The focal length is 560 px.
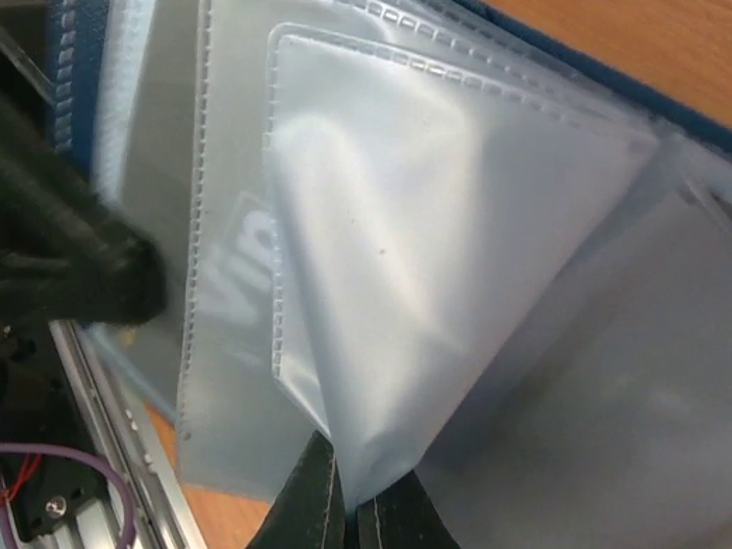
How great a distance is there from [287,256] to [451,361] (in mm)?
27

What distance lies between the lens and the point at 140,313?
91 millimetres

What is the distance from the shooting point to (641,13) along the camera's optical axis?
529 millimetres

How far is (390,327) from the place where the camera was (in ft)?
0.246

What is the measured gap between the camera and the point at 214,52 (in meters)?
0.068

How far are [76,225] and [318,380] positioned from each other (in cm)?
4.5

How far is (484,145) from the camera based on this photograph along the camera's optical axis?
65mm

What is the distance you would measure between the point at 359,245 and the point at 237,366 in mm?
34

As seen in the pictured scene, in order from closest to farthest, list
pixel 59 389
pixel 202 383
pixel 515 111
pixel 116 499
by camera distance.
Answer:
pixel 515 111, pixel 202 383, pixel 116 499, pixel 59 389

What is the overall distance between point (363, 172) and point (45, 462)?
46.3 centimetres

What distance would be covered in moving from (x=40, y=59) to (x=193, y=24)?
0.211 feet

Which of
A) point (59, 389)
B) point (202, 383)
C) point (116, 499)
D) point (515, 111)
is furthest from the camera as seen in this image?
point (59, 389)

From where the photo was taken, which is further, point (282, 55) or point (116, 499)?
point (116, 499)

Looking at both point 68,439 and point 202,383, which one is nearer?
point 202,383

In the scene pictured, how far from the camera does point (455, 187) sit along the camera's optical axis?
68 mm

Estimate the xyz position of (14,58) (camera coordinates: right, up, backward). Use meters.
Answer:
(-0.073, 0.045, -0.111)

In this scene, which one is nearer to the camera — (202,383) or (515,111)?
(515,111)

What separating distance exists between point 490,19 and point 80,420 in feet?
1.562

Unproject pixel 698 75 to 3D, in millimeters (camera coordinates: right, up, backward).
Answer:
(291, 174, -484)

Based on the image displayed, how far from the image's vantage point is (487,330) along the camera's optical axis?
0.243 feet

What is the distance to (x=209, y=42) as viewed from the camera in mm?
68

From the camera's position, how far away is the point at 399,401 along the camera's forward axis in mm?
76

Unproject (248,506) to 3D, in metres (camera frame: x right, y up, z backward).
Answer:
(-0.084, -0.165, -0.394)
